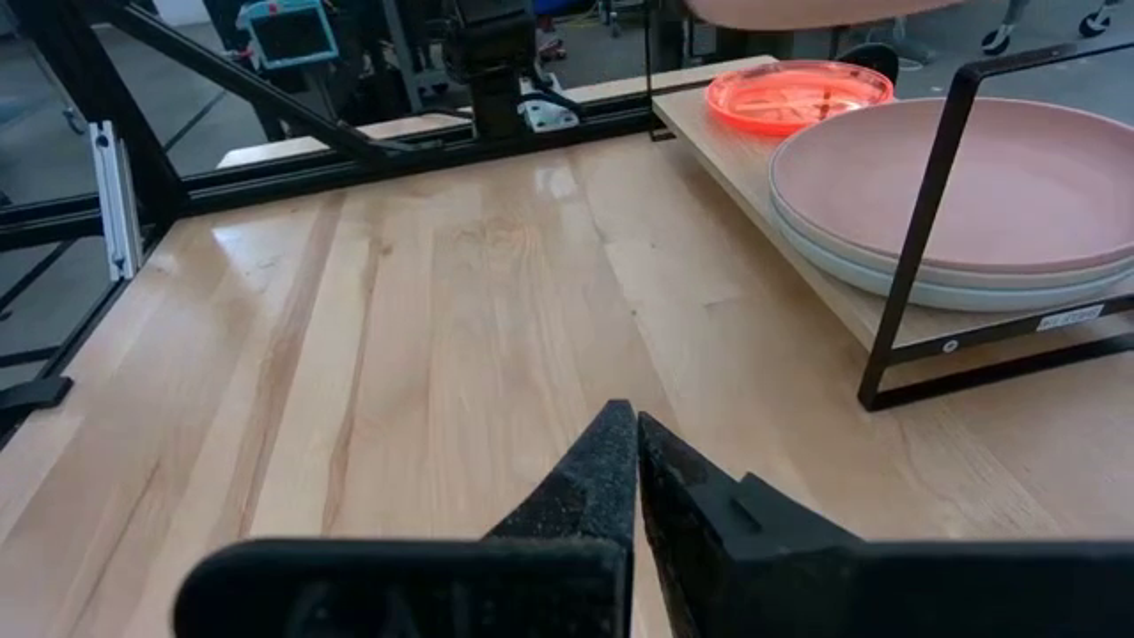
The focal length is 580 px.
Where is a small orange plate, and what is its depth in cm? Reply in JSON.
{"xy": [798, 93], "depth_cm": 51.4}
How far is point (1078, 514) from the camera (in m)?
0.25
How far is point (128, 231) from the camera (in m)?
0.52
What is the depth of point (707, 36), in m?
2.53
